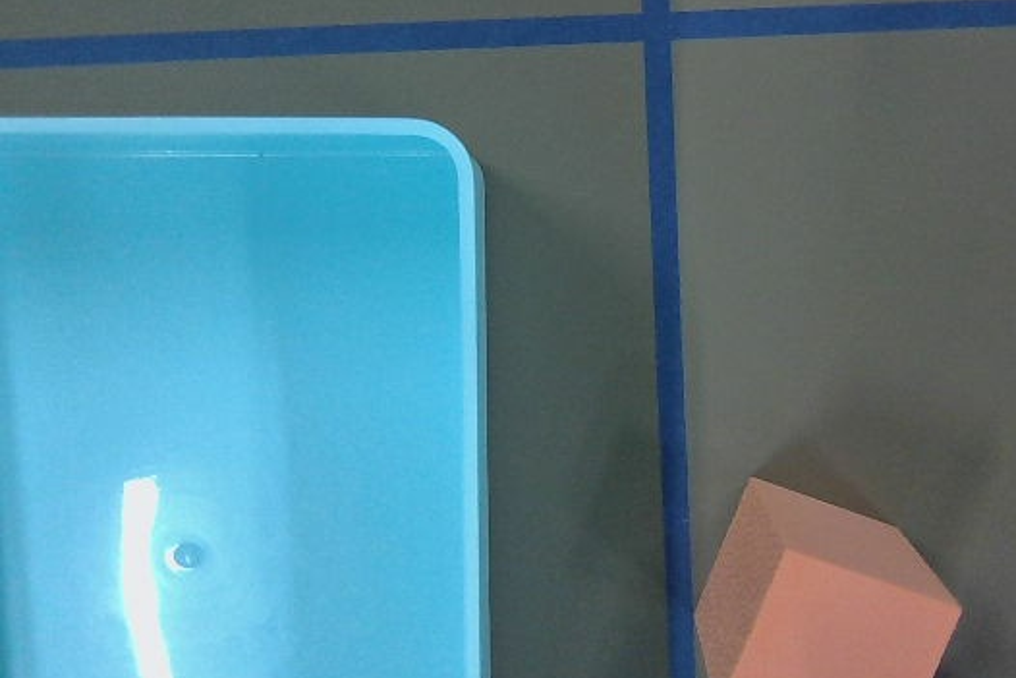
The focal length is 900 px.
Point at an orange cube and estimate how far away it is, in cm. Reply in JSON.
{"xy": [821, 605], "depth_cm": 28.4}
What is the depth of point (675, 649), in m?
0.353
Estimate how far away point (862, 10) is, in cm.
32.9
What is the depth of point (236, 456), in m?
0.335
